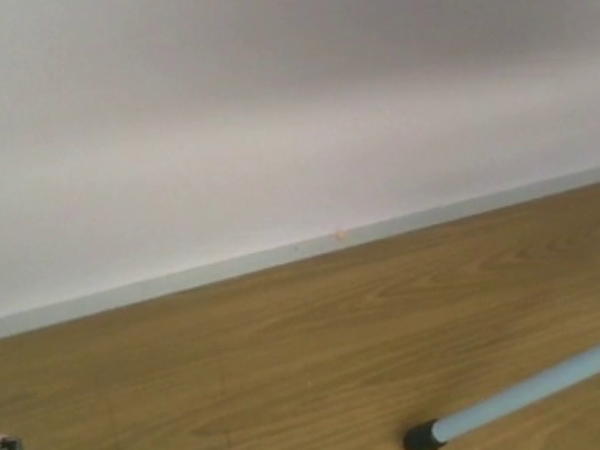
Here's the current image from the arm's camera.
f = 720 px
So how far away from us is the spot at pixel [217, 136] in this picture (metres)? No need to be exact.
0.53 metres.
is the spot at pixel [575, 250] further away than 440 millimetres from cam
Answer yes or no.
Yes.
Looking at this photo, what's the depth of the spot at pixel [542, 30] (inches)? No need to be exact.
23 inches.
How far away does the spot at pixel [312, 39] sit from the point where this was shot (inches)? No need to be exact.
20 inches.
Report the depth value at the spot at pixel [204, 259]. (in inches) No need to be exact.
23 inches.
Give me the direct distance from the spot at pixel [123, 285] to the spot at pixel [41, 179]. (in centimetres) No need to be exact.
11 centimetres.
